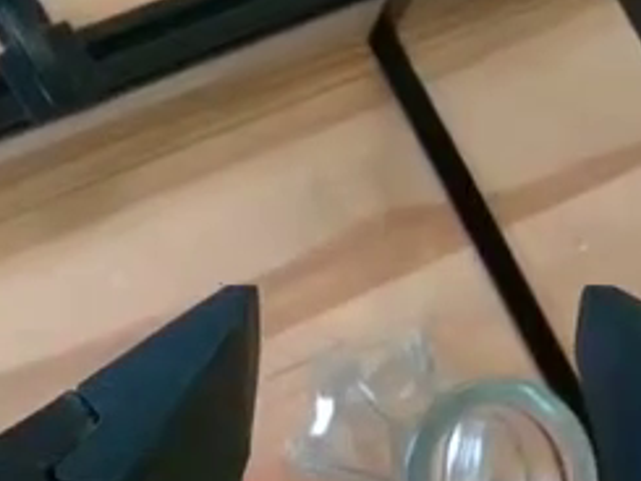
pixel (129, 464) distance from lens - 2.5 in
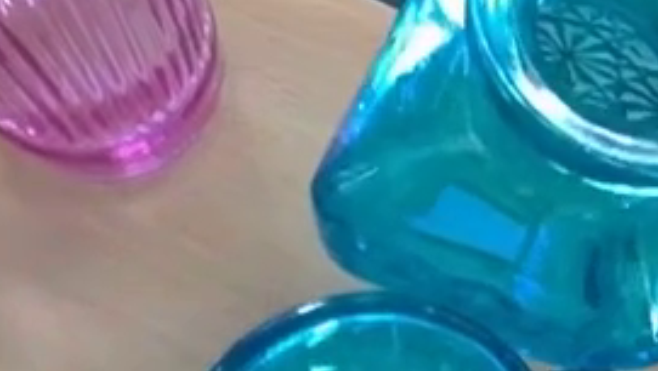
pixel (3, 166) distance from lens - 8.7 in
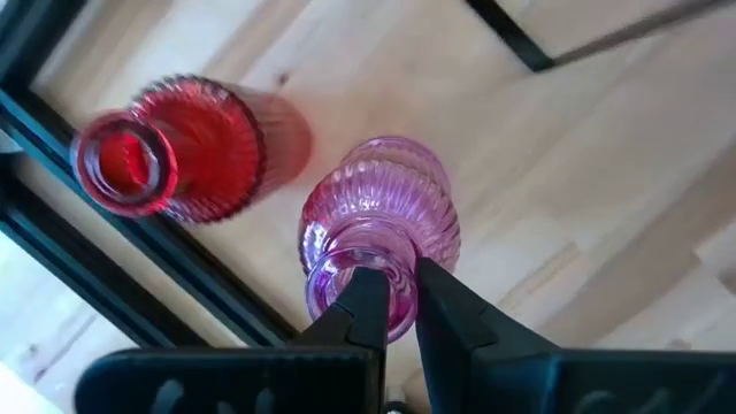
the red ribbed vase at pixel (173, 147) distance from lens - 4.2 in
